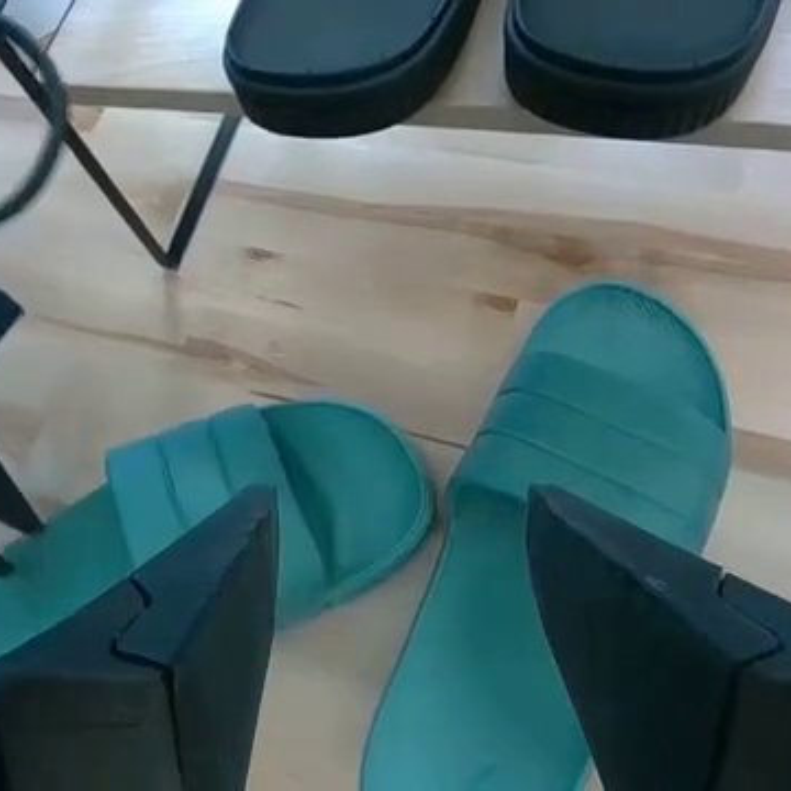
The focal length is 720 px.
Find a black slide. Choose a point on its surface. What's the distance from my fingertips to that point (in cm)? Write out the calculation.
Where the fingertips would meet: at (425, 518), depth ≈ 10.9 cm
Black slide: at (627, 67), depth ≈ 20.2 cm
Forward = object depth − fingertip depth = 20.2 − 10.9 = 9.3 cm
Right of the fingertips ≈ 6.7 cm
Down from the fingertips ≈ -11.2 cm
Straight-line distance = √(forward² + right² + down²) = √(9.3² + 6.7² + (-11.2)²) = 16.0 cm
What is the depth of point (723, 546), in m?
0.32
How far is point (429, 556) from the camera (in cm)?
34.1
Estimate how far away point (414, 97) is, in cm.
23.3
